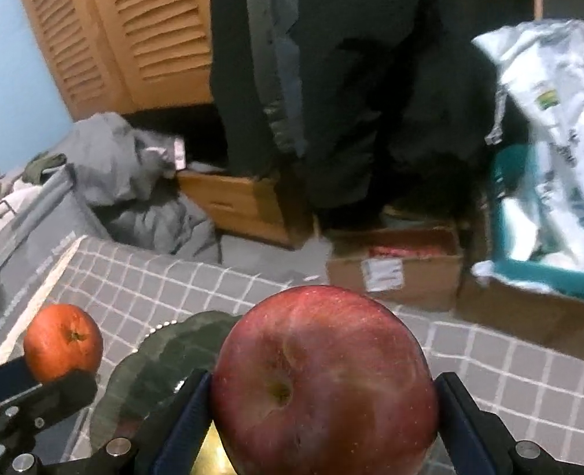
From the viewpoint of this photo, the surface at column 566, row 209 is 15.3 inches away.
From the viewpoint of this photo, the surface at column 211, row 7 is 19.4 inches away.
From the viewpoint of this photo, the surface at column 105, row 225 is 31.5 inches away.
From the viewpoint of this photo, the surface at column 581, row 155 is 15.7 inches away.
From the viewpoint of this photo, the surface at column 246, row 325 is 4.1 inches away.
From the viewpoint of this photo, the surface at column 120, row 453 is 2.6 inches away.
